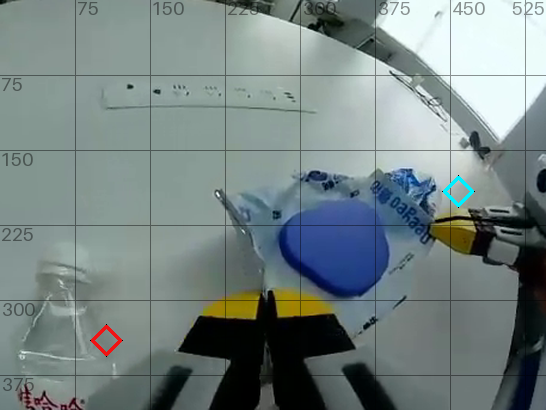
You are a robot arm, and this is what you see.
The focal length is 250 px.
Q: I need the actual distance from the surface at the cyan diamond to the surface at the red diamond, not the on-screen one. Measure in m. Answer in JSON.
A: {"result_m": 0.663}
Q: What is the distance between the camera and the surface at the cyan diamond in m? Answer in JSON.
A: {"result_m": 0.483}
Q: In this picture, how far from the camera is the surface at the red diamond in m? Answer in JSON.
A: {"result_m": 0.106}
